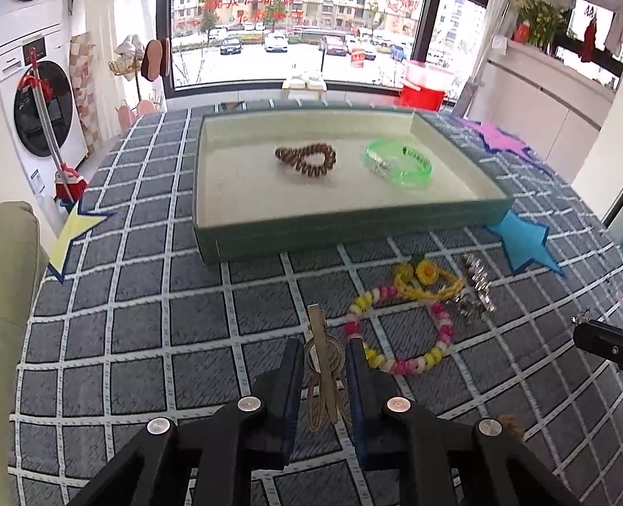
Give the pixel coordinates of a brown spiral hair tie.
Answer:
[306, 159]

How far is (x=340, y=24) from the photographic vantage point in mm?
1555

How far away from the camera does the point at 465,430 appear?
0.204ft

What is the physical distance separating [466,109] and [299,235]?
2270 millimetres

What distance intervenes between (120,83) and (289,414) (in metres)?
1.991

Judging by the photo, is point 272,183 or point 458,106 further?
point 458,106

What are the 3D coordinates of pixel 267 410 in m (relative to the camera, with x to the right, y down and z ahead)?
(-0.013, 0.044, 0.075)

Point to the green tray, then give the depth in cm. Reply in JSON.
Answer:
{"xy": [351, 229], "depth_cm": 21.5}

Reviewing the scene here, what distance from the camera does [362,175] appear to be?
290mm

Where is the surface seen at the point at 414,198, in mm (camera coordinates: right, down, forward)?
(98, -53, 271)

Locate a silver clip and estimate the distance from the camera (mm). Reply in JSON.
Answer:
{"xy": [480, 284], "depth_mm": 200}

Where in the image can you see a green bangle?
[399,164]

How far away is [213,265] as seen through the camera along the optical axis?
201 mm

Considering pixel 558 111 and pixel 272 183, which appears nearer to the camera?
pixel 272 183

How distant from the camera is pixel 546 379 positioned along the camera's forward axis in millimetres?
151

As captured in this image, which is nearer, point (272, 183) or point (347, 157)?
point (272, 183)

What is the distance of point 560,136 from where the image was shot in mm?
1140

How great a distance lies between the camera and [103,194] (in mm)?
251

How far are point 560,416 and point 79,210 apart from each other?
45.3 centimetres

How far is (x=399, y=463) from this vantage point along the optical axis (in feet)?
0.200

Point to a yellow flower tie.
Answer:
(426, 277)

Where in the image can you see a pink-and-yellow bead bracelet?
(399, 327)

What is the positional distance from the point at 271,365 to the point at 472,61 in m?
2.467
